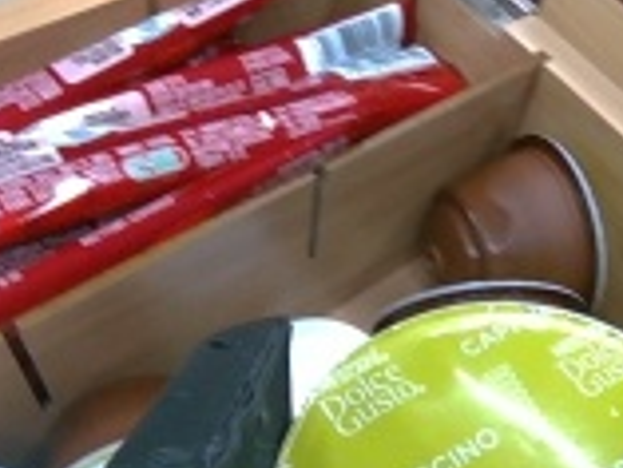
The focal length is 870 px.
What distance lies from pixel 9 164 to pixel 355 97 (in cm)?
8.0

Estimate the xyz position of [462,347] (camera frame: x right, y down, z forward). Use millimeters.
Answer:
(15, 12, 86)

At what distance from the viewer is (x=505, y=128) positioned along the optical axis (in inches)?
8.89

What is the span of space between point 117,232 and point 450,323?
0.327 feet

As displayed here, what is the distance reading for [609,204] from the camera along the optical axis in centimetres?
21.2

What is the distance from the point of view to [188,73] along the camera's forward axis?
0.212 meters

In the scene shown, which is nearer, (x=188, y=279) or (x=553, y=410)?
(x=553, y=410)

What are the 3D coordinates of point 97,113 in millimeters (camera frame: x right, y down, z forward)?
(-45, -25, 196)

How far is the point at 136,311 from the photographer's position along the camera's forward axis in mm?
182

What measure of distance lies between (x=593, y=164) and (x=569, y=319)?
134 mm

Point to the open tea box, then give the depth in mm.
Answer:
(192, 271), 184 mm

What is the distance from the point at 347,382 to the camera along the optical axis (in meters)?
0.085

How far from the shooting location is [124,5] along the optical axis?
219 mm

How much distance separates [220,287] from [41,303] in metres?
0.040

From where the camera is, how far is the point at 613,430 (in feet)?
0.258

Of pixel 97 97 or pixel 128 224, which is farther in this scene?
pixel 97 97

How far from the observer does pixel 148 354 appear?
0.195m

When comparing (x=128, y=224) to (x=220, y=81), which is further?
(x=220, y=81)
